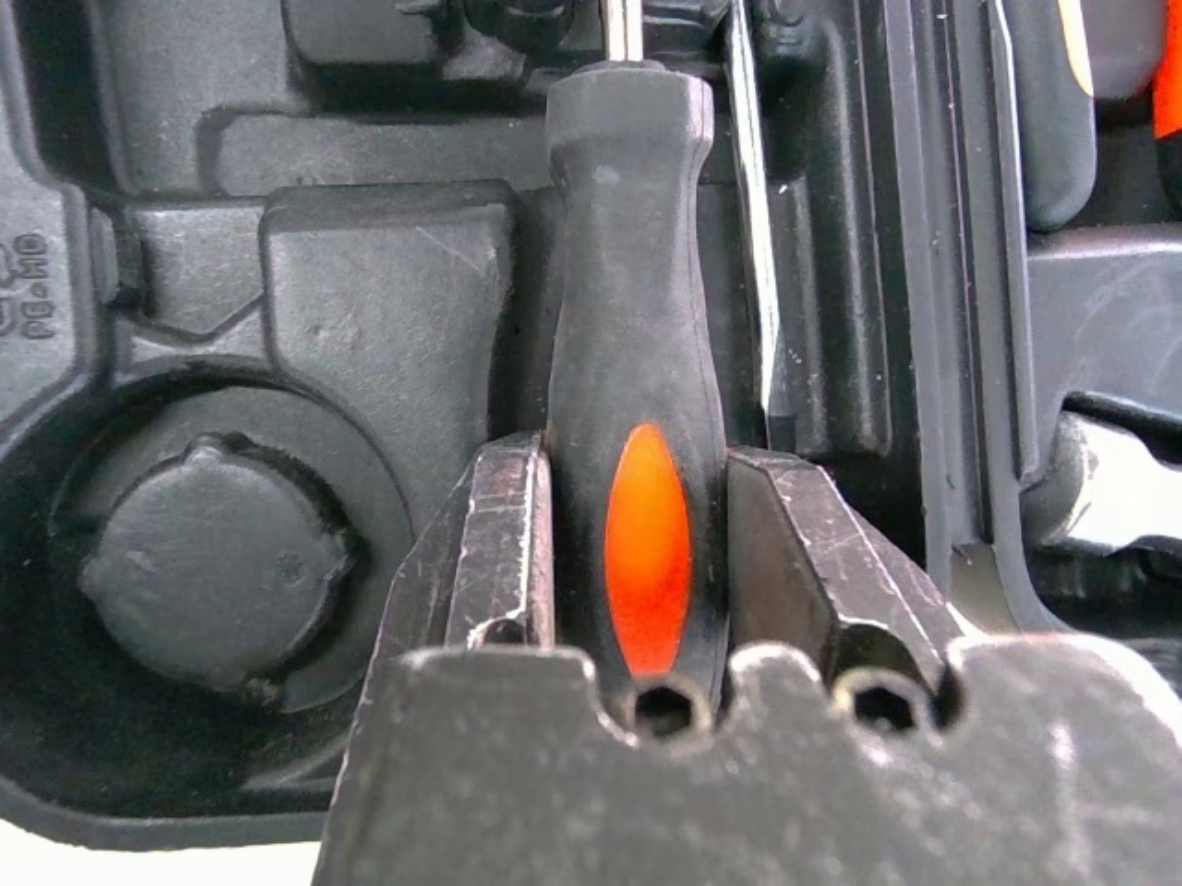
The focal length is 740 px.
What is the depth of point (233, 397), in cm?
10.8
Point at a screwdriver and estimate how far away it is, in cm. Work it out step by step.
Position in the image: (634, 425)
Edges: (556, 346), (707, 345)
Size in pixels = sqrt((707 - 556)^2 + (346 - 345)^2) = 151 px
Actual size: about 1.8 cm
Distance from the camera = focal length * actual size / size in pixels = 740 * 1.8 / 151 = 8.8 cm
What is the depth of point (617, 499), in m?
0.084
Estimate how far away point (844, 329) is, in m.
0.114
